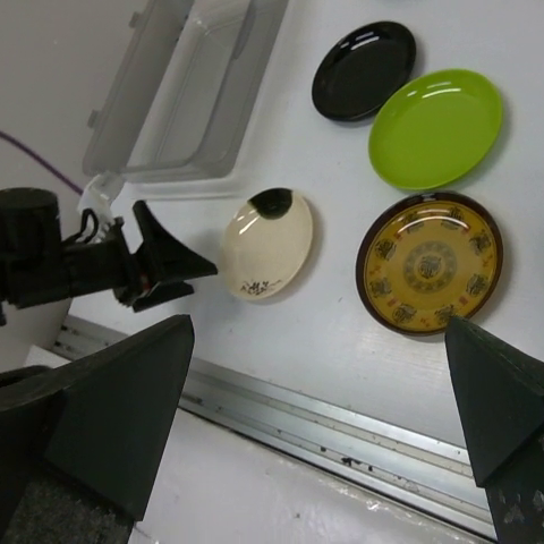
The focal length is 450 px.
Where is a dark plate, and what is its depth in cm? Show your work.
Pixel: (371, 62)
Opposite edges: (321, 113), (405, 28)
Apparent size = √((405 − 321)² + (113 − 28)²) = 120 px
Real size ≈ 14.8 cm
Depth = focal length × real size / apparent size = 450 × 14.8 / 120 = 55.5 cm
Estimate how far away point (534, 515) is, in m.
0.08
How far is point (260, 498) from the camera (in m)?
0.46
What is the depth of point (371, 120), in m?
0.55
